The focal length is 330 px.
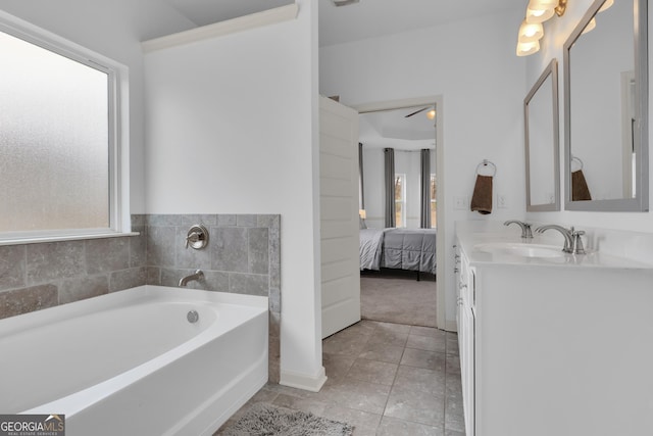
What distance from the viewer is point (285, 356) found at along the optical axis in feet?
6.83

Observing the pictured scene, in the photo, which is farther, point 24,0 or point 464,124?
point 464,124

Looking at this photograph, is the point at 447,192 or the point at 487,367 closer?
the point at 487,367

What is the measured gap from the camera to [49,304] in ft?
6.11

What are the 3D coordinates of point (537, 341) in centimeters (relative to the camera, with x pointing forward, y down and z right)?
(113, 42, 72)

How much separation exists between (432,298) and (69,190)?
11.7 feet

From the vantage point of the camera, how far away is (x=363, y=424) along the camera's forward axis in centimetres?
165

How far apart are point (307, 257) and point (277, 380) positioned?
798 millimetres

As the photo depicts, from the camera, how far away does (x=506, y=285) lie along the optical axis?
1.15m

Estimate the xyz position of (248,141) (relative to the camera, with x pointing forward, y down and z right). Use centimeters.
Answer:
(216, -50, -51)

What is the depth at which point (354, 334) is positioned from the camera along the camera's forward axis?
285 cm

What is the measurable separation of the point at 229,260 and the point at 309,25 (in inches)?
61.6

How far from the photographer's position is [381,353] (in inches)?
96.6

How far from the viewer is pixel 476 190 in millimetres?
2789

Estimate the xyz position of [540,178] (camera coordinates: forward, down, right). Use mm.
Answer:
(2357, -284, 1525)

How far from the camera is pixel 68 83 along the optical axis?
209 centimetres

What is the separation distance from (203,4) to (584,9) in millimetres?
2564

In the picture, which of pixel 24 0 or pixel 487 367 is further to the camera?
pixel 24 0

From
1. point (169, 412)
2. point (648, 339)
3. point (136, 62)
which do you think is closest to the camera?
point (648, 339)

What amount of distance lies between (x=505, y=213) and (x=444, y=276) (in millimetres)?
746

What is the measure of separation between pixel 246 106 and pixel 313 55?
1.76 ft

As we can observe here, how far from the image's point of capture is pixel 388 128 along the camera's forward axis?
6.75 meters

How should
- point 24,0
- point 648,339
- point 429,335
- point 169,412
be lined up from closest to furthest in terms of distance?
1. point 648,339
2. point 169,412
3. point 24,0
4. point 429,335
